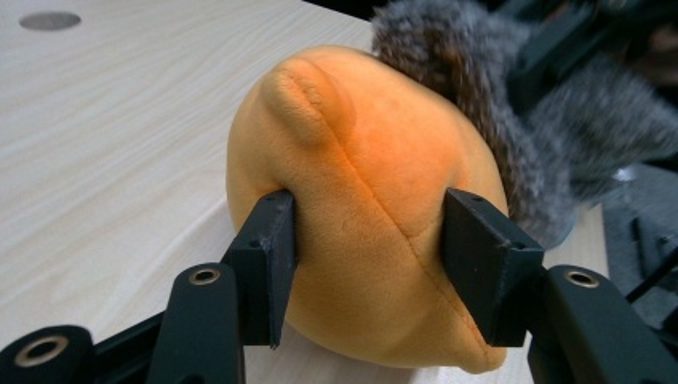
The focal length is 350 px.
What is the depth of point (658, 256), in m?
1.164
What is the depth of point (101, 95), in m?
0.269
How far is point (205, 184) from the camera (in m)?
0.219
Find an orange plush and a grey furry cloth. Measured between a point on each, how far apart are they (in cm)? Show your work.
Orange plush: at (347, 136), depth ~ 8.8 cm
Grey furry cloth: at (602, 125), depth ~ 14.3 cm
Offset across the image ~ 10.8 cm
Depth offset = 14.3 - 8.8 = 5.5 cm
Total distance = sqrt(offset across the image**2 + depth offset**2) = sqrt(10.8**2 + 5.5**2) = 12.1 cm
